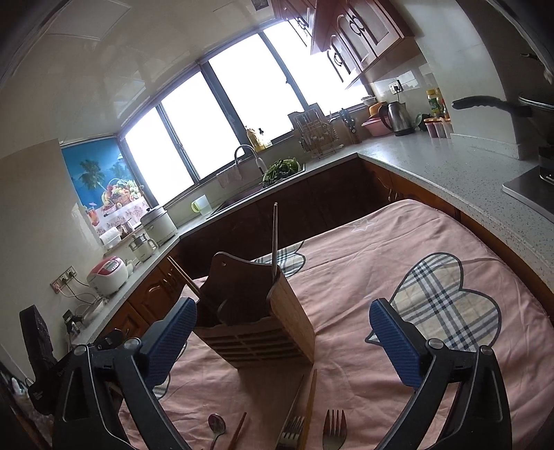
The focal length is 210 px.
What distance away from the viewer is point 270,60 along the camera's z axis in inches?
59.18

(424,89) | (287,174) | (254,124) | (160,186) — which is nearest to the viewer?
(424,89)

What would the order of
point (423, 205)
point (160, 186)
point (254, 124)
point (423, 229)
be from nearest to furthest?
1. point (423, 229)
2. point (423, 205)
3. point (254, 124)
4. point (160, 186)

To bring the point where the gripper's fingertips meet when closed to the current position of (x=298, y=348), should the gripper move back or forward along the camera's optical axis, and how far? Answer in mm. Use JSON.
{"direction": "forward", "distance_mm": 119}

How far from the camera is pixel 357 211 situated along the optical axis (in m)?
1.319

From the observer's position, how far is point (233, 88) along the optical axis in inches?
65.25

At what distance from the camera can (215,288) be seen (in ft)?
0.977

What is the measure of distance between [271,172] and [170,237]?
1.022 meters

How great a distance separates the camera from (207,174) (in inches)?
81.59

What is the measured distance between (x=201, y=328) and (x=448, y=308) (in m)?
0.344

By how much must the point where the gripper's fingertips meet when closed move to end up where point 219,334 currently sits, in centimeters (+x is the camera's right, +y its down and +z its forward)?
(-8.6, 9.4, 13.0)

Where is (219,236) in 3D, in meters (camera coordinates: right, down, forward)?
(-0.453, -0.007, 1.500)

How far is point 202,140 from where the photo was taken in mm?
1915

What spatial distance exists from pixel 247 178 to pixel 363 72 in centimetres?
128.0

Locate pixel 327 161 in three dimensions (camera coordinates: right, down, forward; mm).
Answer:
(291, -489, 1286)

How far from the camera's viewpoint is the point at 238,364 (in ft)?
0.982

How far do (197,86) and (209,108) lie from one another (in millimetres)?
307

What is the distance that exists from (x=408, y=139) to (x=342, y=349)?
44.37 inches

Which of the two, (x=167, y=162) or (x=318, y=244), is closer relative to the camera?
(x=318, y=244)

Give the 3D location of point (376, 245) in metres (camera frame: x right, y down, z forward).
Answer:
(0.202, 0.018, 0.426)

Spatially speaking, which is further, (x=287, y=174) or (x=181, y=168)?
(x=181, y=168)

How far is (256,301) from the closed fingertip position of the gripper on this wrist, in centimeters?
16.4

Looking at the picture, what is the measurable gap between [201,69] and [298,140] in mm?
1335

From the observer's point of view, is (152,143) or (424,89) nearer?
(424,89)

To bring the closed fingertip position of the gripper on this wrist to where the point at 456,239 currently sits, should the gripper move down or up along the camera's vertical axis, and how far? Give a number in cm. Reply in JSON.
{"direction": "up", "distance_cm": 3.3}

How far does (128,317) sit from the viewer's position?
2.928 feet

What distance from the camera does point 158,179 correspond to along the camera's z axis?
2130 mm
